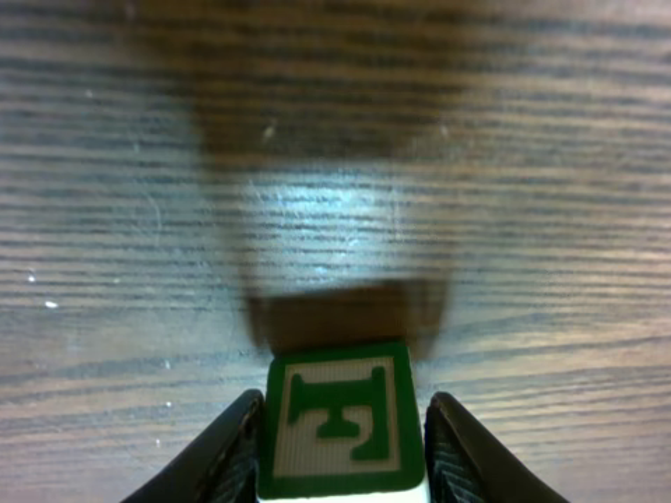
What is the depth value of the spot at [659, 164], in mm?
Approximately 65 mm
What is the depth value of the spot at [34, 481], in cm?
Approximately 14.6 cm
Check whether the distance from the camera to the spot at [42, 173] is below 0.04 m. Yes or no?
No
